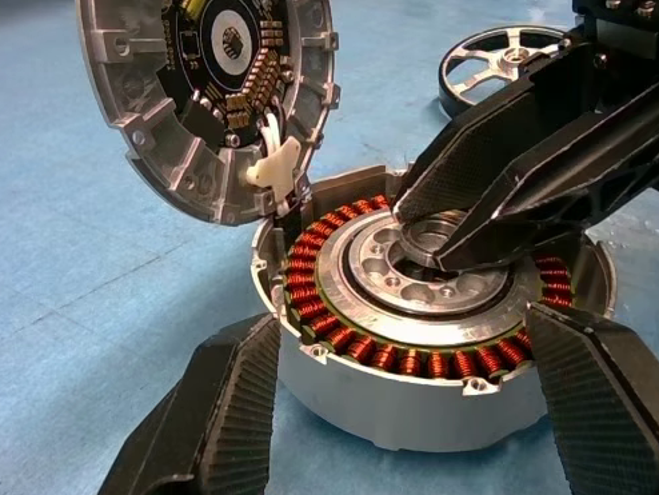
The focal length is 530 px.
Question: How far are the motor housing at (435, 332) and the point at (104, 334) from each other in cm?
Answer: 10.1 cm

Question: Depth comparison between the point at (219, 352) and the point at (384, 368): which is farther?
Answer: the point at (384, 368)

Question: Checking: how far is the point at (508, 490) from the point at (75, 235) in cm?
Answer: 17.3 cm

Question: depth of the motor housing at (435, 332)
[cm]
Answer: 12.2 cm

